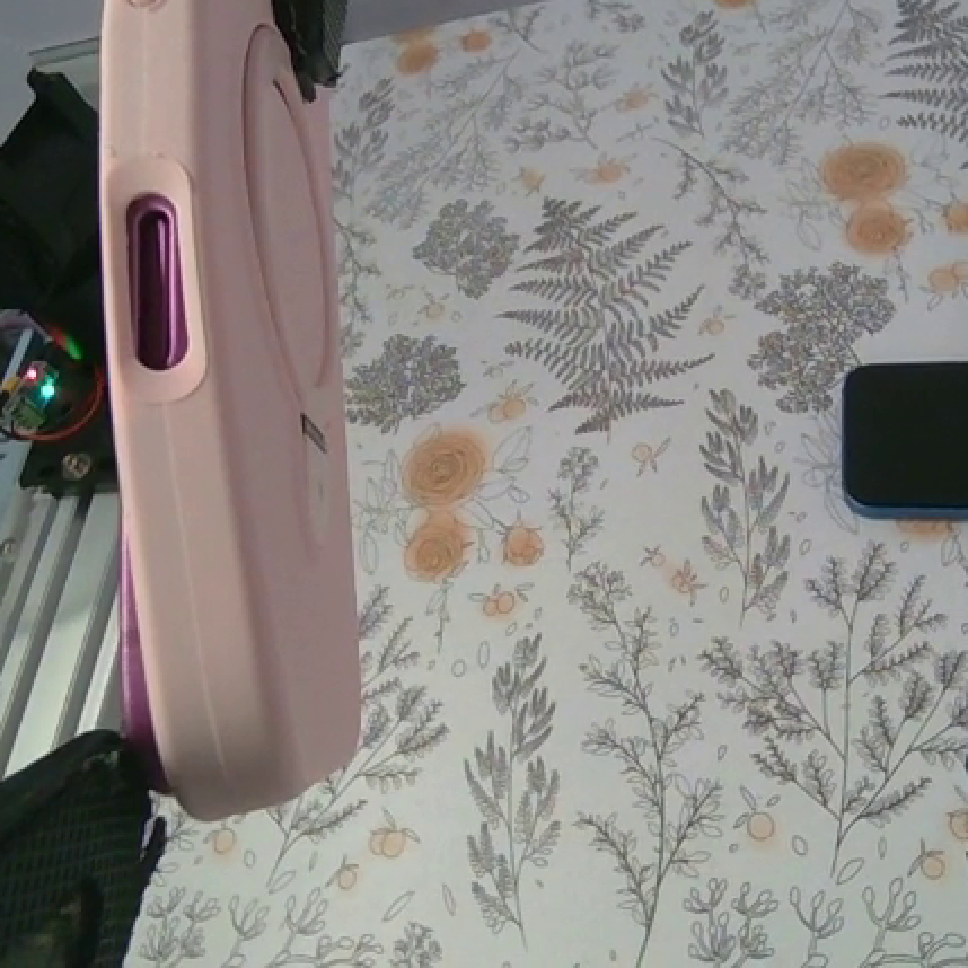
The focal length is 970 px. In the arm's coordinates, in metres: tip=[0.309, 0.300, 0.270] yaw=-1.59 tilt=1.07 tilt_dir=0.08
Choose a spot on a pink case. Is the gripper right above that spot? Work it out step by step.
Pink case: pixel (215, 177)
Going straight down, the gripper lands: below the image
Gap right in the image: about -0.031 m
Gap up in the image: about 0.055 m
Image right, in the arm's axes = (cos(yaw), sin(yaw)) = (cos(-1.59), sin(-1.59)) = (-0.019, -1.000)
Image up, in the arm's axes = (-sin(yaw), cos(yaw)) = (1.000, -0.019)
Move = gap right * image right + gap up * image up = -0.031 * (-0.019, -1.000) + 0.055 * (1.000, -0.019) = (0.056, 0.030) m
New position = tip + move = (0.309, 0.300) + (0.056, 0.030) = (0.365, 0.330) m
Length of the move = sqrt(0.056^2 + 0.030^2) = 0.064 m
Lined up (within 0.02 m)? 0.064 >= 0.02, so no
